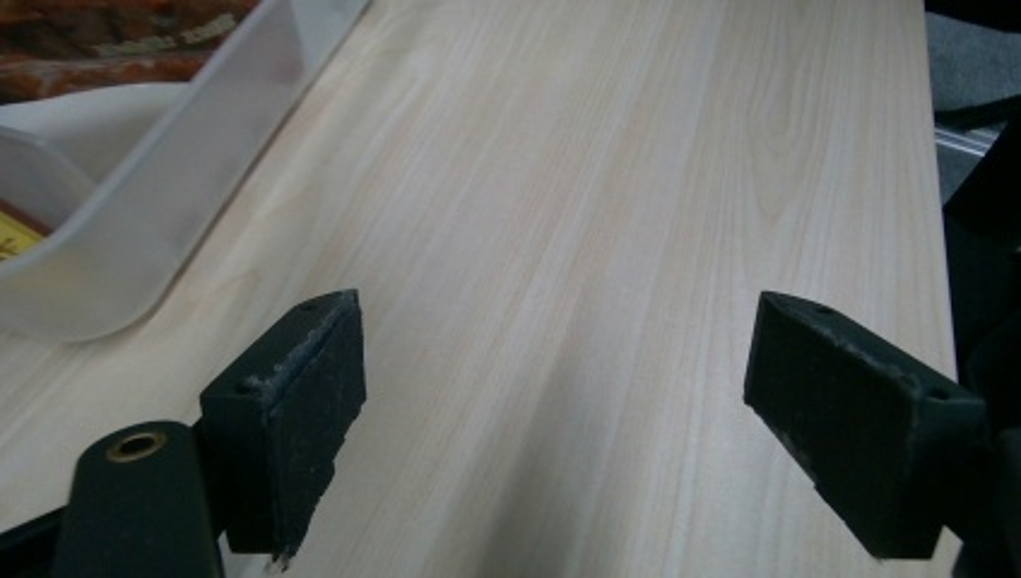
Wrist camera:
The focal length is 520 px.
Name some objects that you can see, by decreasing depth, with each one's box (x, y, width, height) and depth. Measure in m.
- brown food package: [0, 0, 258, 104]; 0.177 m
- yellow package: [0, 207, 43, 53]; 0.141 m
- translucent plastic bin: [0, 0, 368, 342]; 0.139 m

